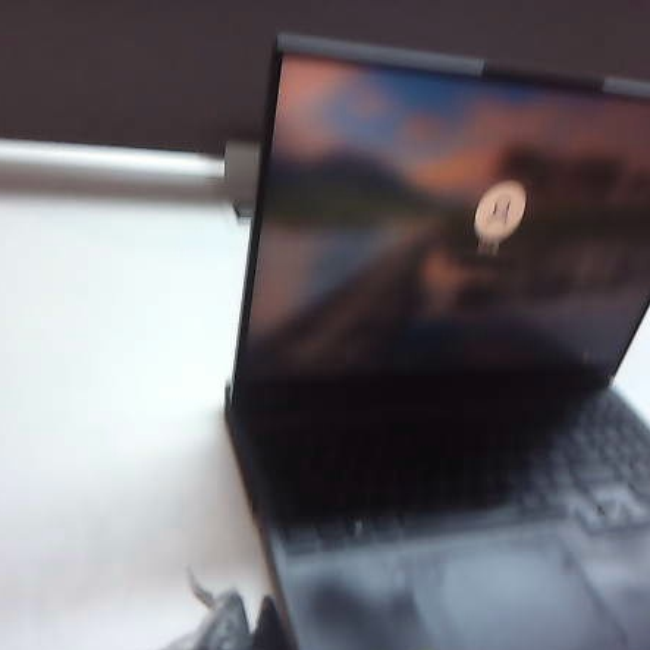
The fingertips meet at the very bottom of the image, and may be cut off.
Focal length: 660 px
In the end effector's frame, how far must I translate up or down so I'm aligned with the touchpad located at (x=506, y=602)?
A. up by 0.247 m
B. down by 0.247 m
B. down by 0.247 m
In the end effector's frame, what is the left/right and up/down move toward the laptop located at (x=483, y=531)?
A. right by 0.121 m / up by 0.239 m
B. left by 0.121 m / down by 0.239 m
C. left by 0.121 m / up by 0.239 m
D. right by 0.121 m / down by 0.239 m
D. right by 0.121 m / down by 0.239 m
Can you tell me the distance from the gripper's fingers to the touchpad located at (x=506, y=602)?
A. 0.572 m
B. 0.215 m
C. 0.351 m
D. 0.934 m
C. 0.351 m
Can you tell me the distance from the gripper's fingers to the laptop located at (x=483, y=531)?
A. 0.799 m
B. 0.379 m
B. 0.379 m
